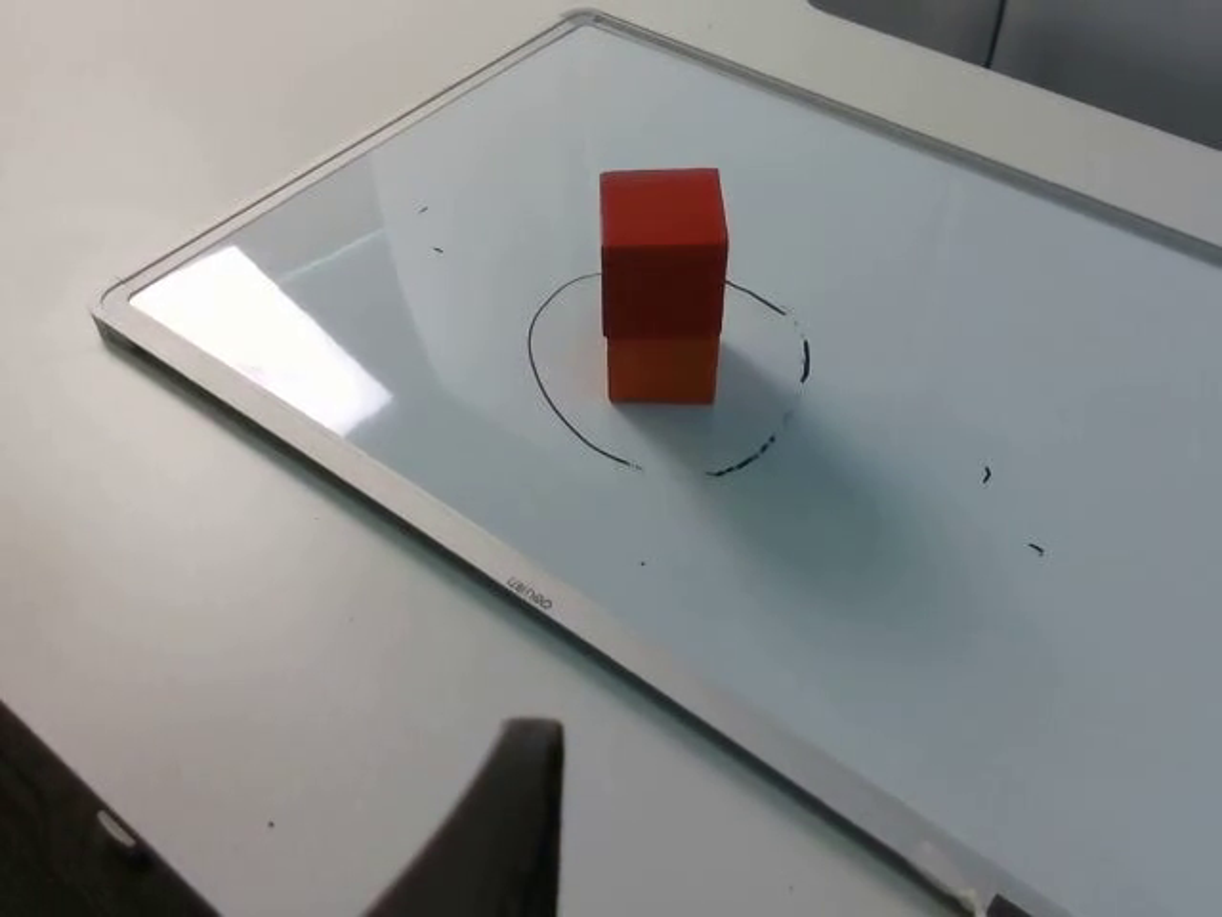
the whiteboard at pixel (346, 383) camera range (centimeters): 54.5
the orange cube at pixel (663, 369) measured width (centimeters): 4.7
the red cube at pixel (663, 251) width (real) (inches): 1.9
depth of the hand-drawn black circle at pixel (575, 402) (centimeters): 53.3
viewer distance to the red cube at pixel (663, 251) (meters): 0.451
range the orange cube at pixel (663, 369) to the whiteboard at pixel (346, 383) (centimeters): 15.1
